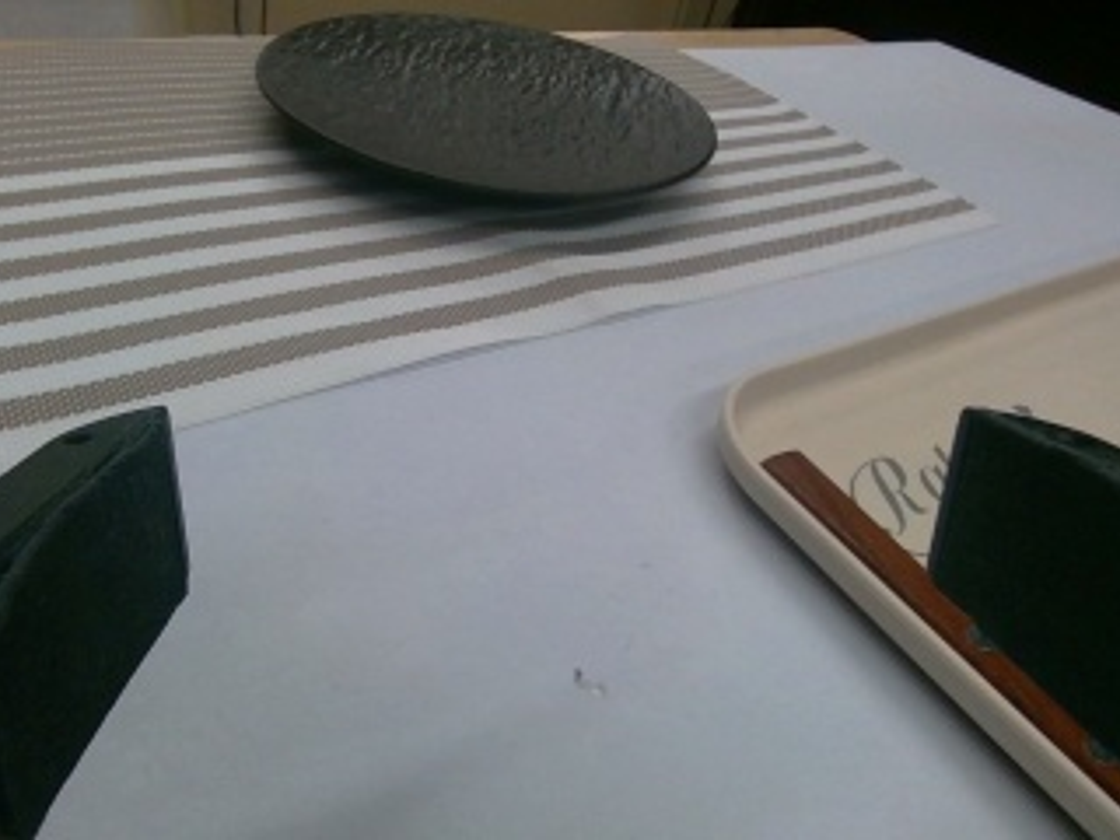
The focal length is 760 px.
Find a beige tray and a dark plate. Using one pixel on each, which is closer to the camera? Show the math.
Beige tray: pixel (1086, 351), depth ≈ 28.8 cm
Dark plate: pixel (488, 106), depth ≈ 36.8 cm
Depths: 28.8 < 36.8
Answer: beige tray
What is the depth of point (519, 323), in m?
0.250
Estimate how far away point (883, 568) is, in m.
0.177
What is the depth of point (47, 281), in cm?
23.1
